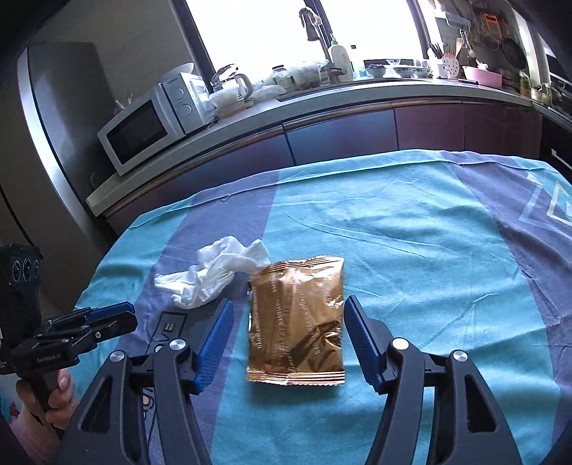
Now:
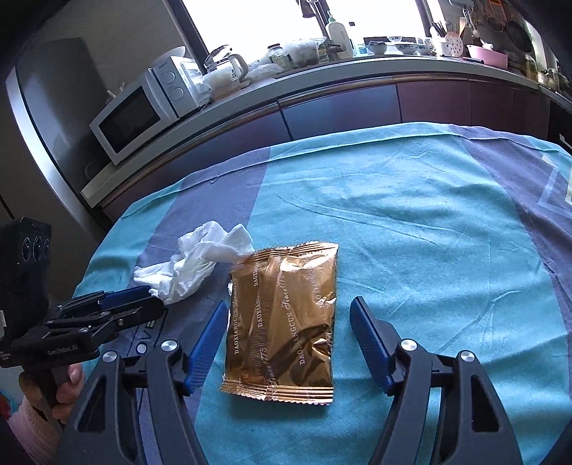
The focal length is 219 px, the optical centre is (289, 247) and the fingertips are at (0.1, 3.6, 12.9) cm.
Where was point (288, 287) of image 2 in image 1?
[304, 292]
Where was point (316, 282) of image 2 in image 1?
[327, 288]
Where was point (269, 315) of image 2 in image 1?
[288, 315]
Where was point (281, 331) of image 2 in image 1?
[300, 327]
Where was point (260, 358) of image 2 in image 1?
[282, 350]
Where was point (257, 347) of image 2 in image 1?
[279, 341]
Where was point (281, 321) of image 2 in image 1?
[299, 319]
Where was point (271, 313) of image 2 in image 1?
[291, 313]
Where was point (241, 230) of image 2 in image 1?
[259, 245]
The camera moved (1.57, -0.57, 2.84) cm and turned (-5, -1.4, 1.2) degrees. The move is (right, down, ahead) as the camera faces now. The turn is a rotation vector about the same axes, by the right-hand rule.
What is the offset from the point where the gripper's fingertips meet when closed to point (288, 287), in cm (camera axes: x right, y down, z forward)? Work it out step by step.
In image 1: (304, 292)
Lens distortion: small
With the camera's turn undone = (304, 292) rotated by (5, 1.4, -1.2) degrees = (310, 272)
Shift in x = 310 - 288 = 22 px
Pixels from centre = 310 - 289 = 21 px
Depth = (focal length · move right - pixels from centre · move ahead) / shift = (219 · 1.57 - 21 · 2.84) / 22 = (343.83 - 59.64) / 22 = 284.19 / 22 = 12.9 cm
Right of the camera = (x - centre x) · depth / focal length = (288 - 289) · 12.9 / 219 = -0.1 cm
Down from the camera = (y - centre y) · depth / focal length = (287 - 247) · 12.9 / 219 = 2.4 cm
From the fingertips = (right, down, depth) - fingertips = (-0.1, 2.4, 12.9) - (0.1, 3.6, 12.9) = (-0.2, -1.2, 0.0) cm
If I closed now, would that point be between the fingertips? maybe
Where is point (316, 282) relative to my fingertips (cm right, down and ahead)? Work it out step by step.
In image 1: (327, 288)
Lens distortion: small
With the camera's turn undone = (327, 288) rotated by (5, 1.4, -1.2) degrees = (333, 268)
Shift in x = 333 - 316 = 17 px
Pixels from centre = 333 - 289 = 44 px
Depth = (focal length · move right - pixels from centre · move ahead) / shift = (219 · 1.57 - 44 · 2.84) / 17 = (343.83 - 124.96) / 17 = 218.87 / 17 = 12.9 cm
Right of the camera = (x - centre x) · depth / focal length = (316 - 289) · 12.9 / 219 = 1.6 cm
Down from the camera = (y - centre y) · depth / focal length = (282 - 247) · 12.9 / 219 = 2.1 cm
From the fingertips = (right, down, depth) - fingertips = (1.6, 2.1, 12.9) - (0.1, 3.6, 12.9) = (1.5, -1.5, 0.0) cm
If I closed now, would that point be between the fingertips? maybe
